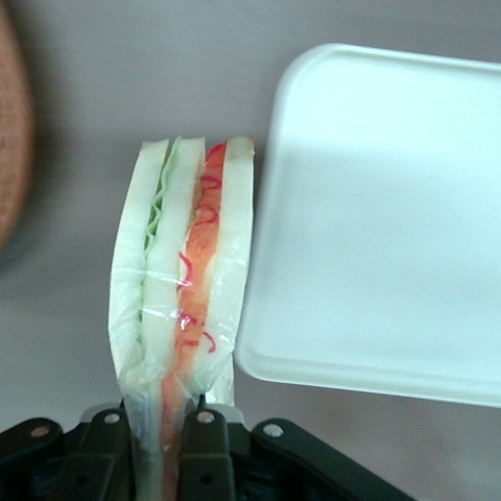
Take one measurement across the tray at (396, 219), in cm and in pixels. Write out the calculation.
Real size ≈ 27.4 cm
Opposite edges: (382, 393), (422, 55)
Size in the image = √((422 − 382)² + (393 − 55)²) = 340 px
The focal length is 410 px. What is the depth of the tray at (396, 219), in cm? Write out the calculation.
Depth = focal length × real size ÷ size in the image = 410 × 27.4 ÷ 340 = 33.0 cm
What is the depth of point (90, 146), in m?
0.290
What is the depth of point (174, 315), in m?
0.136
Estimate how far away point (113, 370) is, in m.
0.375
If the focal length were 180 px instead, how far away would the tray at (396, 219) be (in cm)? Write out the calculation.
Depth = focal length × real size ÷ size in the image = 180 × 27.4 ÷ 340 = 14.5 cm
